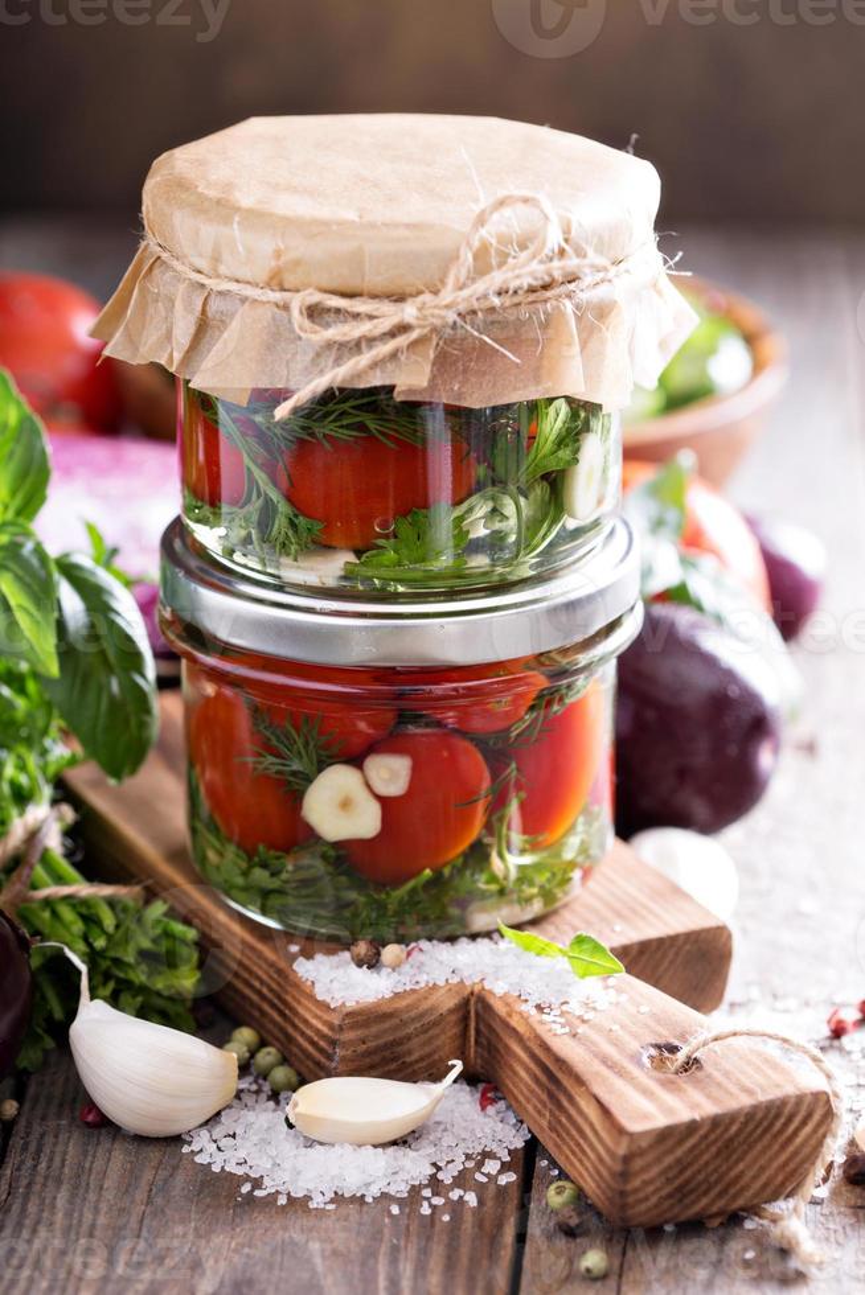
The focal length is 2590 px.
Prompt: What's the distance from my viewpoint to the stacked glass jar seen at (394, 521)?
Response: 17.1 inches

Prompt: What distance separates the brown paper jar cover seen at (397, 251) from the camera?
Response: 16.3 inches

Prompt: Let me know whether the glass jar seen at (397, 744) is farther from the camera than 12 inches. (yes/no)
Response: yes

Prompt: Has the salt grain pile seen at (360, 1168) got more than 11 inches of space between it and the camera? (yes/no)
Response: yes

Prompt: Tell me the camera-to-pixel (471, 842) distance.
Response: 18.2 inches

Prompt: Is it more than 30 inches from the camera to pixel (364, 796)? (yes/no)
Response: no

